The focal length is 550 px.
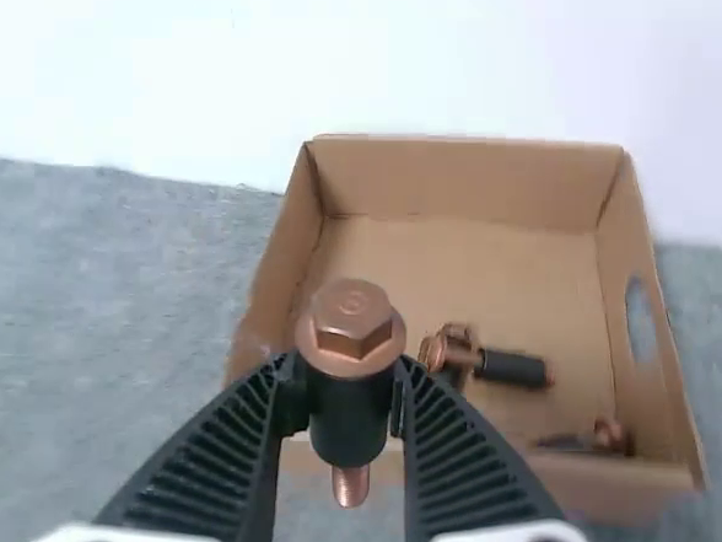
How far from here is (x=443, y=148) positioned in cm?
33.6

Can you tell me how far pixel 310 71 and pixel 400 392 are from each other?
0.268 m

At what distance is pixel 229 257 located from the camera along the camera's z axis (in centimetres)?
38.0

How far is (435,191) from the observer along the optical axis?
357mm

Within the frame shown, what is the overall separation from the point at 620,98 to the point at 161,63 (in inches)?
11.02

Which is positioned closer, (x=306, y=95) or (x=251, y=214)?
(x=306, y=95)

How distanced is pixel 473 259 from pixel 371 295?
254mm

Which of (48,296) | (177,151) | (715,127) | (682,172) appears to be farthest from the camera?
(177,151)

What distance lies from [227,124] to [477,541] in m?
0.357

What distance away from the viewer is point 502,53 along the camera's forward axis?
30.0 cm

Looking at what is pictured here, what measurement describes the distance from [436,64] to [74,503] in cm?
29.9

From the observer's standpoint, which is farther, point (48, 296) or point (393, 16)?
point (48, 296)

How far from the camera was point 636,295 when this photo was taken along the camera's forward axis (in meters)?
0.288

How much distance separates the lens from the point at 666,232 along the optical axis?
36.2cm

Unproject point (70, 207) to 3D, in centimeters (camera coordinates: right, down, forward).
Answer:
(-21.5, -4.7, 42.0)

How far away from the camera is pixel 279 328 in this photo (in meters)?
0.307

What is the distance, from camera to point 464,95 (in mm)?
324

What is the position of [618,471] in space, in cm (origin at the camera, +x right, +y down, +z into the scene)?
(9.7, 7.6, 20.6)

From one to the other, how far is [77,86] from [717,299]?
445mm

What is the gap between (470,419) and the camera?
0.338ft

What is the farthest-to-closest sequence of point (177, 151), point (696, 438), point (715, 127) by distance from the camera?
point (177, 151) → point (715, 127) → point (696, 438)

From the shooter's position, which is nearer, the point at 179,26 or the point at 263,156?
the point at 179,26

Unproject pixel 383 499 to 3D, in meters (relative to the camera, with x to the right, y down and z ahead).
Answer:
(0.011, 0.112, 0.271)
